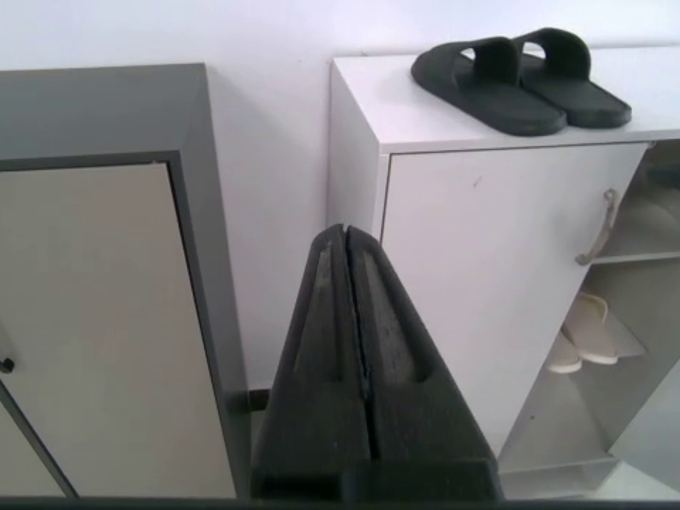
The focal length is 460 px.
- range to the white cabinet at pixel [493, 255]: 55.1 cm.
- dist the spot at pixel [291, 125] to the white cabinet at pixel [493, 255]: 36.1 cm.
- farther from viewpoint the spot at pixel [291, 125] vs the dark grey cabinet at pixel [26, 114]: The spot at pixel [291, 125].
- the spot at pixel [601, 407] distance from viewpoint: 93.0 cm.
